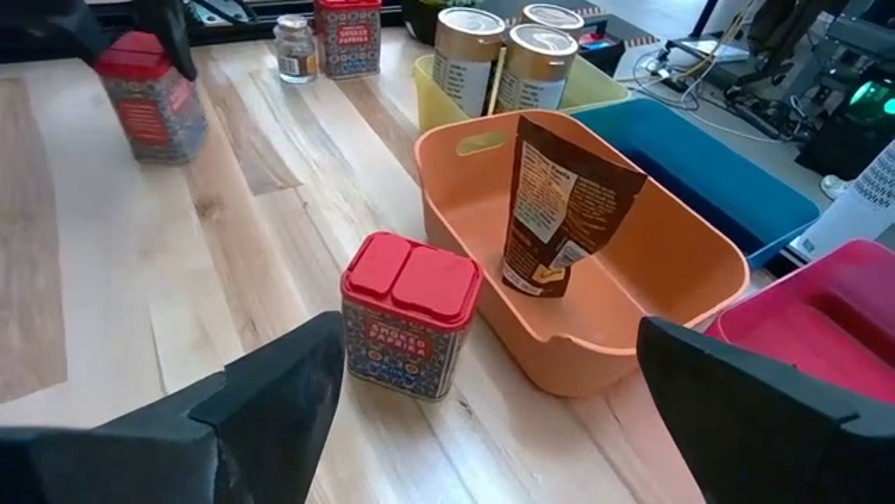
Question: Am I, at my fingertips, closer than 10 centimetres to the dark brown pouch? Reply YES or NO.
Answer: NO.

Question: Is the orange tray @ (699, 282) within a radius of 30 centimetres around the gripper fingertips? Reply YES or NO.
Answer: YES.

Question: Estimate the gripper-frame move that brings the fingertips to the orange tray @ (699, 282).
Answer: Right: 14.9 centimetres, down: 6.4 centimetres and forward: 17.3 centimetres.

